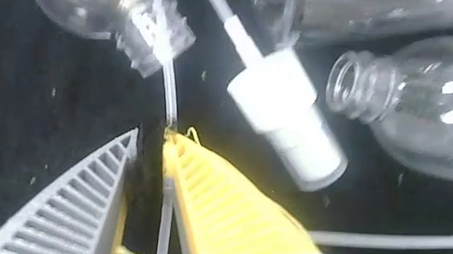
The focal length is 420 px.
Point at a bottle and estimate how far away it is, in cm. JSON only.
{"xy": [426, 97], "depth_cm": 12.7}
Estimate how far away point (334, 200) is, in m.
0.15
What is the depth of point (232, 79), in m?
0.15
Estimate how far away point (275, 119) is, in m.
0.13
